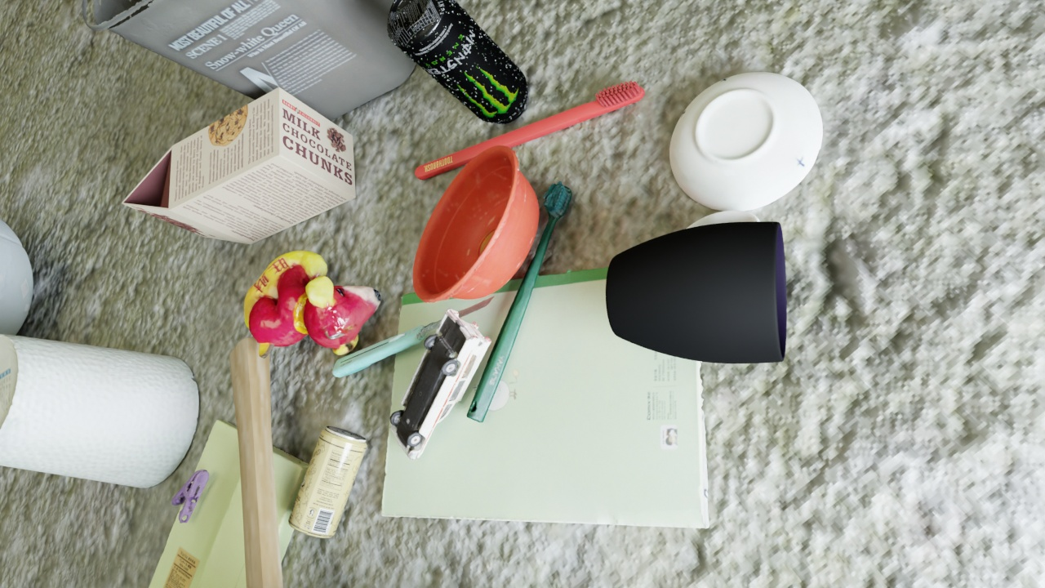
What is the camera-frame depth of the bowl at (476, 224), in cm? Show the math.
Edge pixels: (510, 147), (433, 301)
Actual size parallel to the image plane ≈ 13.0 cm
Size in the image = √((510 − 433)² + (301 − 147)²) = 172 px
Focal length ≈ 750 px
Depth = focal length × actual size / size in the image = 750 × 13.0 / 172 = 56.7 cm
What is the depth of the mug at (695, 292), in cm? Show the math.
Edge pixels: (605, 292), (785, 292)
Actual size parallel to the image plane ≈ 11.3 cm
Size in the image = 785 − 605 = 180 px
Depth = focal length × actual size / size in the image = 750 × 11.3 / 180 = 47.1 cm
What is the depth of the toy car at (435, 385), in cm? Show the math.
Edge pixels: (474, 323), (405, 451)
Actual size parallel to the image plane ≈ 10.8 cm
Size in the image = √((474 − 405)² + (451 − 323)²) = 145 px
Depth = focal length × actual size / size in the image = 750 × 10.8 / 145 = 55.9 cm
